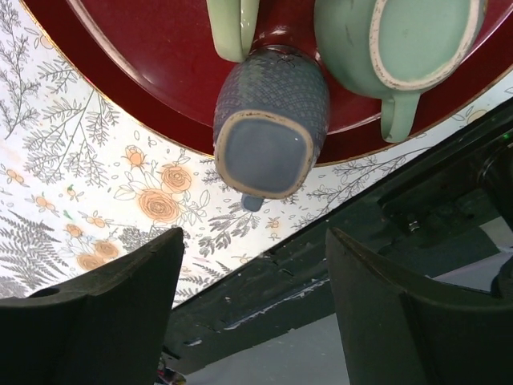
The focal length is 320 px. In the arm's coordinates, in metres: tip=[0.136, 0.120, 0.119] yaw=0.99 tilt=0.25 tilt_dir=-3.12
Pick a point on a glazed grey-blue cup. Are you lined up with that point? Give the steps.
Glazed grey-blue cup: at (271, 118)
Spot straight below the gripper: (277, 131)
Error right in the image ≈ 0.005 m
Error up in the image ≈ 0.052 m
Image right, in the arm's axes = (cos(yaw), sin(yaw)) = (cos(0.99), sin(0.99)) = (0.549, 0.836)
Image up, in the arm's axes = (-sin(yaw), cos(yaw)) = (-0.836, 0.549)
Move = error right × image right + error up × image up = 0.005 × (0.549, 0.836) + 0.052 × (-0.836, 0.549) = (-0.041, 0.033) m
Target = tip + move = (0.136, 0.120) + (-0.041, 0.033) = (0.095, 0.153) m
Length of the move = √((-0.041)² + 0.033²) = 0.053 m
Lined up (within 0.02 m)? 0.053 ≥ 0.02, so no
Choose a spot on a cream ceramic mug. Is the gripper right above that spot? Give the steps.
Cream ceramic mug: at (232, 18)
Spot straight below the gripper: (277, 131)
Error right in the image ≈ -0.014 m
Error up in the image ≈ 0.085 m
Image right, in the arm's axes = (cos(yaw), sin(yaw)) = (cos(0.99), sin(0.99)) = (0.549, 0.836)
Image up, in the arm's axes = (-sin(yaw), cos(yaw)) = (-0.836, 0.549)
Move = error right × image right + error up × image up = -0.014 × (0.549, 0.836) + 0.085 × (-0.836, 0.549) = (-0.079, 0.035) m
Target = tip + move = (0.136, 0.120) + (-0.079, 0.035) = (0.057, 0.155) m
Length of the move = √((-0.079)² + 0.035²) = 0.086 m
Lined up (within 0.02 m)? 0.086 ≥ 0.02, so no
